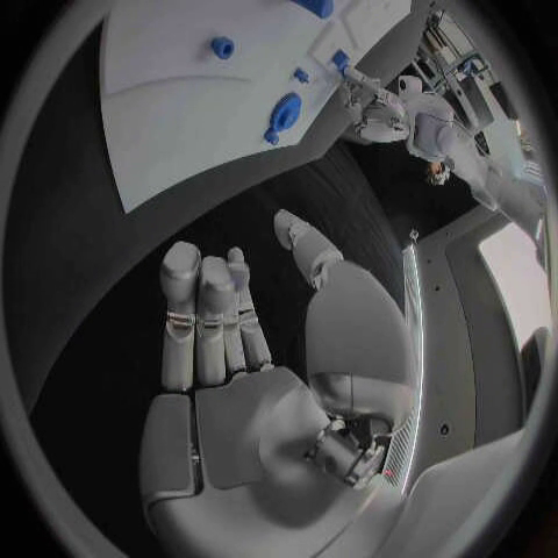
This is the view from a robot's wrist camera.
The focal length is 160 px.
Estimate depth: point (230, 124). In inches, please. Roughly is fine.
It's 6 inches away.

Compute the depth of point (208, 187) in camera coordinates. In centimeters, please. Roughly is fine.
Somewhere near 25 centimeters.

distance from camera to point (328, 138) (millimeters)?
I'd say 531 millimeters.

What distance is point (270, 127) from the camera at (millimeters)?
Somewhere near 215 millimeters.

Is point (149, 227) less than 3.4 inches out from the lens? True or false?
false

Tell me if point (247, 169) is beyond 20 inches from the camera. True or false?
false

